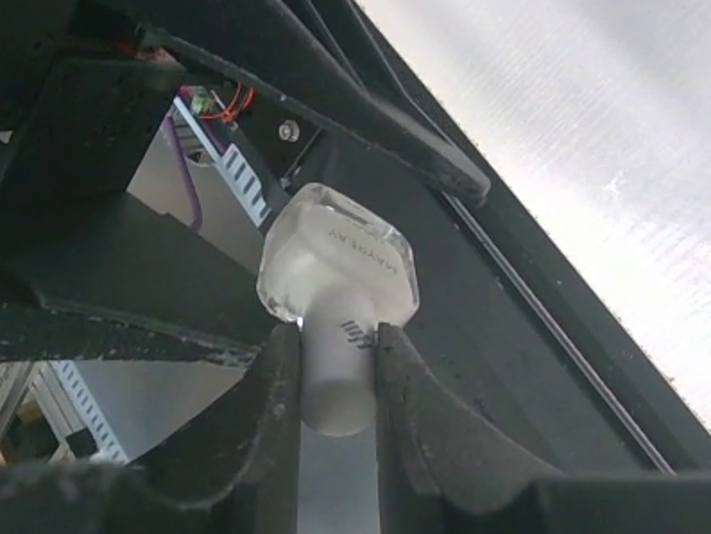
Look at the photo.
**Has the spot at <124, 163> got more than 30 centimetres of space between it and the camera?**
No.

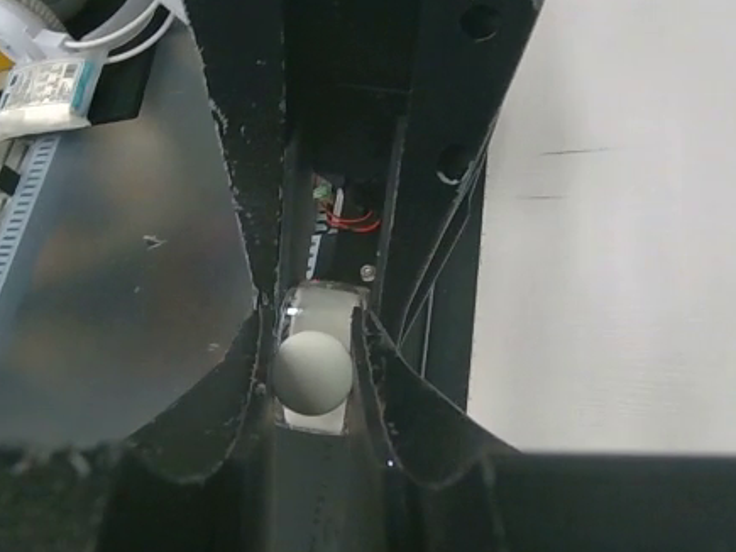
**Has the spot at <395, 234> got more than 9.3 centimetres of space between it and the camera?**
Yes.

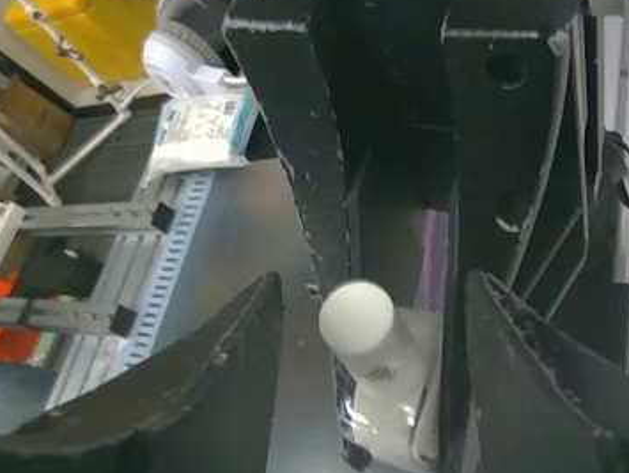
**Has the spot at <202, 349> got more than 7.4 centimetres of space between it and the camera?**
Yes.

